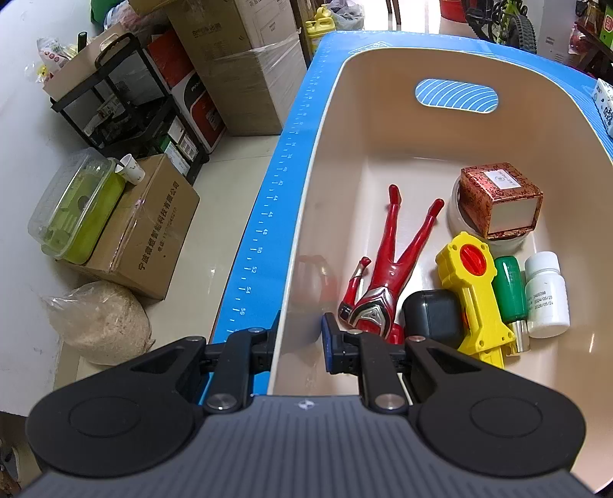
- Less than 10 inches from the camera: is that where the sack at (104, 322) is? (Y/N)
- N
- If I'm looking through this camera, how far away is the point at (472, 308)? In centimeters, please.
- 16.8 centimeters
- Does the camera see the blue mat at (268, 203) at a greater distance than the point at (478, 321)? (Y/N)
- Y
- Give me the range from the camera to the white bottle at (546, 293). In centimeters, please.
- 15.3 centimeters
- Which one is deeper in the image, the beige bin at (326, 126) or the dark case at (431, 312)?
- The dark case
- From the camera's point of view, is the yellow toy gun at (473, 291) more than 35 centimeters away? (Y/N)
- N
